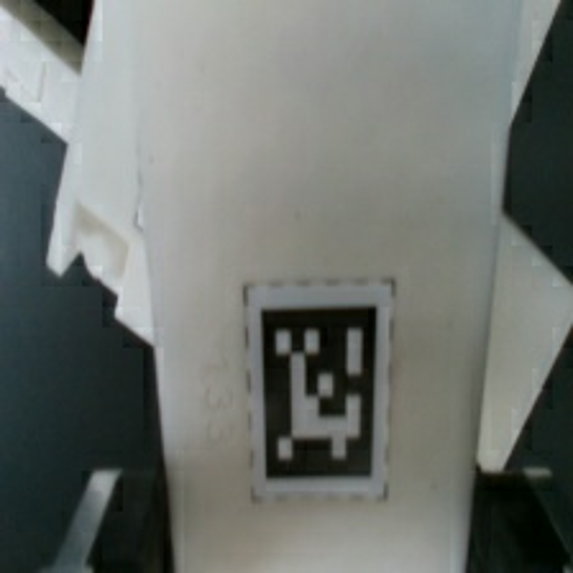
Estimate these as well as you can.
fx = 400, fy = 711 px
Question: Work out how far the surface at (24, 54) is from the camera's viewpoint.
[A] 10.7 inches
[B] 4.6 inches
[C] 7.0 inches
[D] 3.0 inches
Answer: C

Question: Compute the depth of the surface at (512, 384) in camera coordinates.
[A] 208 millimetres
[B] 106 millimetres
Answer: B

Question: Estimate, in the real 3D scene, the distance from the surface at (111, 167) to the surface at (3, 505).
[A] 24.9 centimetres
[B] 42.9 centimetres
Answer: A

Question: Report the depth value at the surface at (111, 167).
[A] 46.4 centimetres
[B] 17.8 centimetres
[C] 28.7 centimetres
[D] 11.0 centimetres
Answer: D

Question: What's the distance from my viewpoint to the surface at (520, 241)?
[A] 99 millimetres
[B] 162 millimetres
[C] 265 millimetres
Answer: A

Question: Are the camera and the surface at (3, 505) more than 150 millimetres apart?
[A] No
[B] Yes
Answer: B

